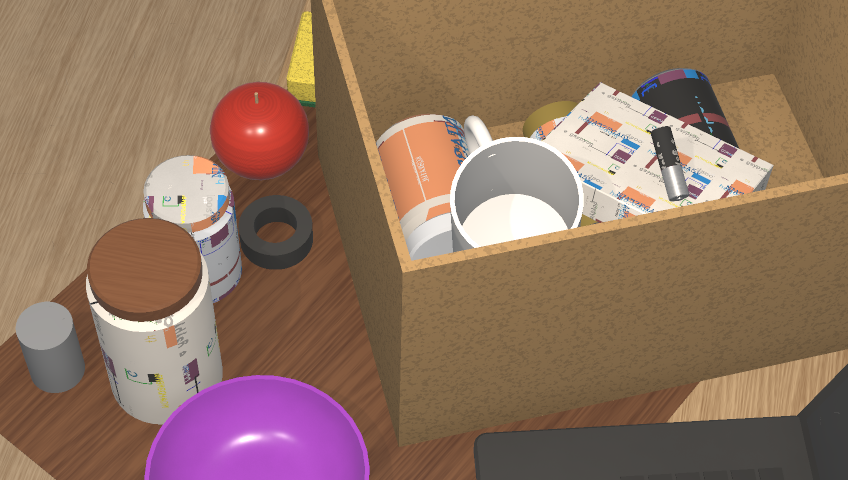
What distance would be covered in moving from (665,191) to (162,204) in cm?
34.3

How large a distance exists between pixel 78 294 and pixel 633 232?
0.438m

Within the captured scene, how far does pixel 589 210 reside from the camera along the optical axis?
1.182 m

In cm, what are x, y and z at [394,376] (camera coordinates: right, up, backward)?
(-1.9, -9.0, -112.9)

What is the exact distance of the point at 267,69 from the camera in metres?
2.350

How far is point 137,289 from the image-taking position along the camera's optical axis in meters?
1.072

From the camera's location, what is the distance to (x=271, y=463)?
3.828 feet

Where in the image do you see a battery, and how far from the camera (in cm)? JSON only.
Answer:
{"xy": [669, 163], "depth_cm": 116.0}

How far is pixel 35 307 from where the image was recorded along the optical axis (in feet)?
3.832

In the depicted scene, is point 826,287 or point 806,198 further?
point 826,287

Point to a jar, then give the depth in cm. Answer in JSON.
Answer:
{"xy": [199, 212], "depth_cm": 115.6}

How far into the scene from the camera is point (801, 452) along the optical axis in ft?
3.845

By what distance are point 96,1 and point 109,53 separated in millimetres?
100

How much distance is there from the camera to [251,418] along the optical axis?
1175 mm

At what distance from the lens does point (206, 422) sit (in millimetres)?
1166

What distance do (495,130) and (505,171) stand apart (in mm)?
180

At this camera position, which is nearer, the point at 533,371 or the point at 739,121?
the point at 533,371

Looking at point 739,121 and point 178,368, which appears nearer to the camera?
point 178,368

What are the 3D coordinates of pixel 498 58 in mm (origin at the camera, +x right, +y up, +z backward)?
(55, 135, -1269)
